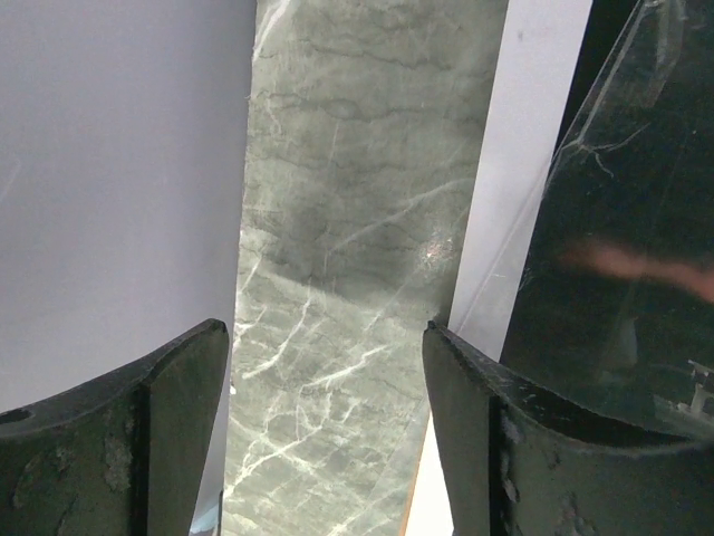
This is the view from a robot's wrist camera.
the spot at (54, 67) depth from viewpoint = 4.5 in
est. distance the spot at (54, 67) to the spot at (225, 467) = 7.4 in
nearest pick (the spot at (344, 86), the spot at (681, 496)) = the spot at (681, 496)
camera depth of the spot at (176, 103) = 5.9 in
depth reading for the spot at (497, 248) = 5.2 in
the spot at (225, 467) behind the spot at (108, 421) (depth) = 6.2 in
